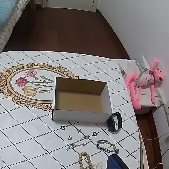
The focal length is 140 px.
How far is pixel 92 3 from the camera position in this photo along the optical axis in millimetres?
2179

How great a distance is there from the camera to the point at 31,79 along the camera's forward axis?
19.49 inches

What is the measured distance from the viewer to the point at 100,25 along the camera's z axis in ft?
6.467

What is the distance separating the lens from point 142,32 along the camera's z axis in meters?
1.171

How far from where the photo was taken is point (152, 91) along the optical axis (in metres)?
0.961

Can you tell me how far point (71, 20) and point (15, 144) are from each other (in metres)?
1.920

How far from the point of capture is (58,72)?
1.794 ft

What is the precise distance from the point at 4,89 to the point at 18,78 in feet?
0.237

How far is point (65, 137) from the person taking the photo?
0.389m

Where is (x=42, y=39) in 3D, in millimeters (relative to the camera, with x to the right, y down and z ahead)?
(-431, -515, 1431)

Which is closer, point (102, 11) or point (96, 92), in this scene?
point (96, 92)

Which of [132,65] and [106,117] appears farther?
[132,65]

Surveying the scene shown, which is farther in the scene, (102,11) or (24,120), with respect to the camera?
(102,11)

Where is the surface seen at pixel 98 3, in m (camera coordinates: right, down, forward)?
(0.331, -1.445, 2.196)

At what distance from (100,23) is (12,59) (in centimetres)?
181.1

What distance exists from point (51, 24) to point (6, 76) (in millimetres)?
1444

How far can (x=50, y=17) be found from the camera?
1846mm

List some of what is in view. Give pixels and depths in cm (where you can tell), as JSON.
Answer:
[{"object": "thick silver bracelet", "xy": [107, 146]}, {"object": "thin silver chain", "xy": [78, 143]}, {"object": "cloth-covered table", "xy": [25, 137], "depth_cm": 35.4}, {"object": "black wristband", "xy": [114, 122], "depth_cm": 46.7}]
